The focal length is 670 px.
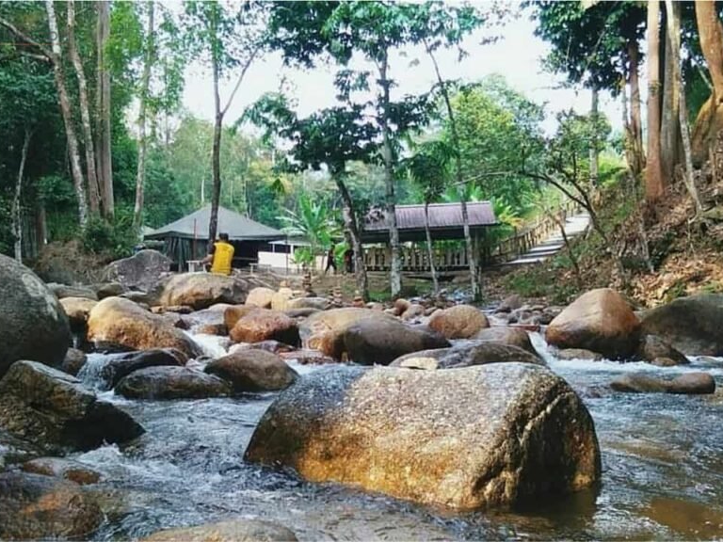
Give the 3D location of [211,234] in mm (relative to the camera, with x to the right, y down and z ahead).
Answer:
(-4403, -1063, 19871)

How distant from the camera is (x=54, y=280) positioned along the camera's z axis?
13.3 meters

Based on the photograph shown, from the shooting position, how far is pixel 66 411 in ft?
12.1

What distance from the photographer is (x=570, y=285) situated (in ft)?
47.0

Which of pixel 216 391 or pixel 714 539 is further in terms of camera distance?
pixel 216 391

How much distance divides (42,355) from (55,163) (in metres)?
12.6

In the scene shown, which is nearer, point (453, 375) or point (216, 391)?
point (453, 375)

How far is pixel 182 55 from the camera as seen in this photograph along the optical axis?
19.8 meters

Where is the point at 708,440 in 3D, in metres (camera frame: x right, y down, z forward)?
(2.09, 1.02, 3.96)

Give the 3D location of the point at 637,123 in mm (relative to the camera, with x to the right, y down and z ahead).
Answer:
(7140, -3805, 17086)

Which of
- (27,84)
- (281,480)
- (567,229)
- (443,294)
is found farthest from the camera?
(567,229)

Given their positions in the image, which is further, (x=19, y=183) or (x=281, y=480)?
(x=19, y=183)

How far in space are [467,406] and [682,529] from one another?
0.98m

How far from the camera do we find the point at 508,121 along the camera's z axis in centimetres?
1717

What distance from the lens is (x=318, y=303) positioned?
38.5ft

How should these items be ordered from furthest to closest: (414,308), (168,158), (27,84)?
(168,158) → (27,84) → (414,308)

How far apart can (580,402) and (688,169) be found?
392 inches

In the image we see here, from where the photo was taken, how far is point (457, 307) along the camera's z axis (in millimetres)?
8664

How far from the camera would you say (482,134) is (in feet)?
62.6

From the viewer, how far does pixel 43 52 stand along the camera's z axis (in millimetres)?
13973

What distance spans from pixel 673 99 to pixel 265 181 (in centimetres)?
3186

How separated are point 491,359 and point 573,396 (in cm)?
243

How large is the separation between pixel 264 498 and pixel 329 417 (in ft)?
1.58
